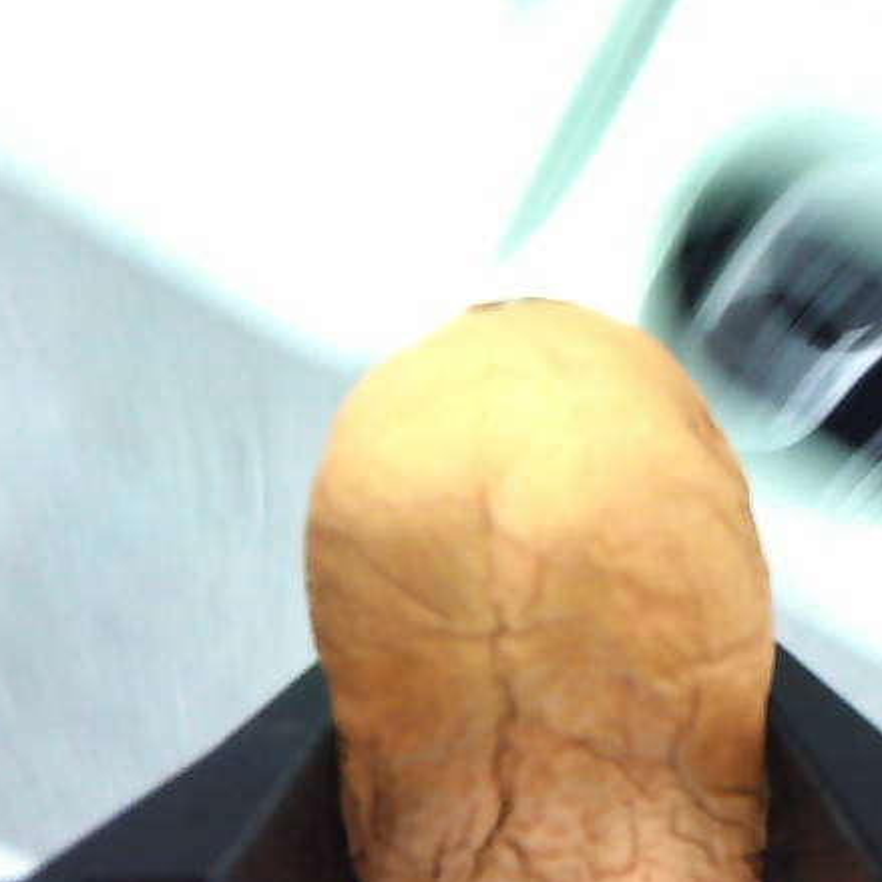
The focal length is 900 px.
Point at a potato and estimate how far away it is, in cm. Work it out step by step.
Position in the image: (537, 573)
Edge pixels: (312, 604), (768, 604)
Apparent span = 768 − 312 = 456 px
Physical span ≈ 4.3 cm
Distance = focal length × physical span ÷ apparent span = 900 × 4.3 ÷ 456 = 8.5 cm
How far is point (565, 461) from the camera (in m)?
0.08
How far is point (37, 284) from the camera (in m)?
0.24
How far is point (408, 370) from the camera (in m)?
0.09
